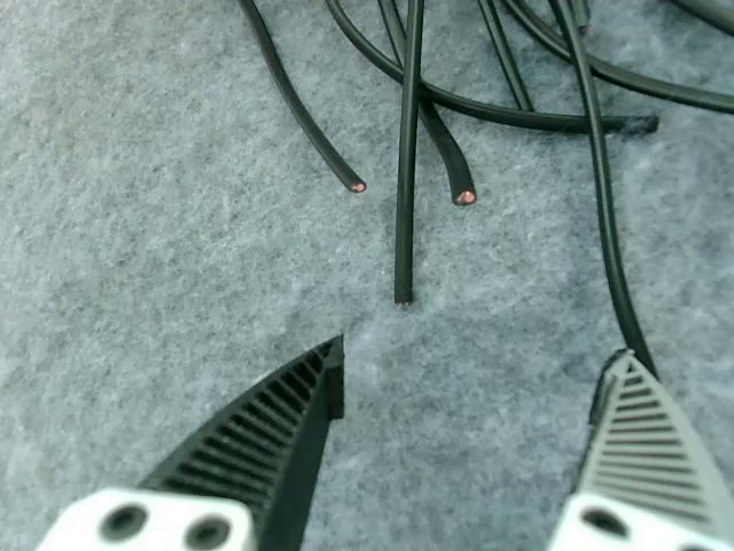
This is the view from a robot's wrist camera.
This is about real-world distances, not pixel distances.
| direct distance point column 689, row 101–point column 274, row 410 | 0.126 m |
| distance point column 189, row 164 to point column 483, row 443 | 0.131 m |
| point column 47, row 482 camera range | 0.162 m |
